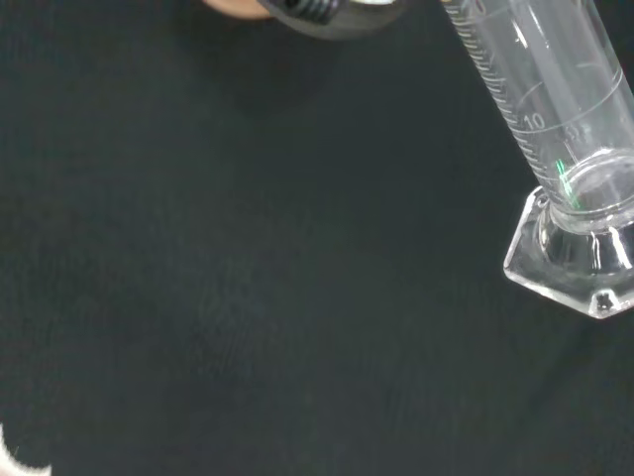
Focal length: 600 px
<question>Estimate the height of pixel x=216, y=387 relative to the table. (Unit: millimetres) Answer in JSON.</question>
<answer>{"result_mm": 0}</answer>
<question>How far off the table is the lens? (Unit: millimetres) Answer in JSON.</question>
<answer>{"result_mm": 306}</answer>
